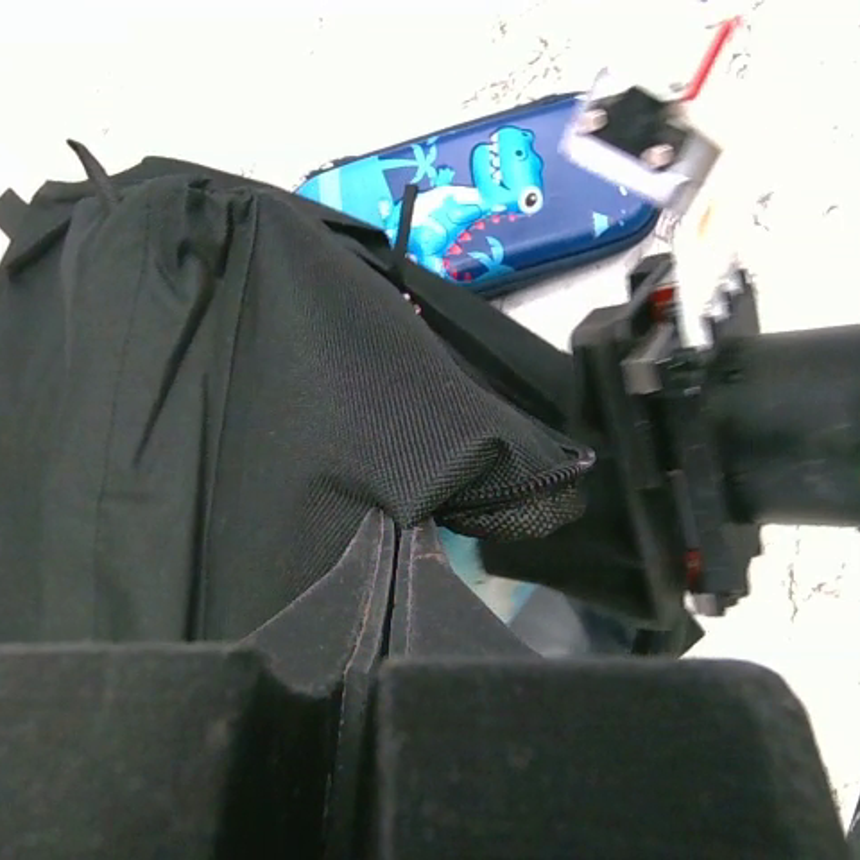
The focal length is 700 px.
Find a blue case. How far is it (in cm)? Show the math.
Pixel: (506, 215)
Edge pixels: (454, 127), (503, 290)
Size in the image = √((503 - 454)² + (290 - 127)²) = 170 px
Actual size ≈ 9.7 cm
Depth = focal length · actual size / size in the image = 700 · 9.7 / 170 = 39.9 cm
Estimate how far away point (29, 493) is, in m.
0.342
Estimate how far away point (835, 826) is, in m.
0.030
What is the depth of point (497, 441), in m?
0.151
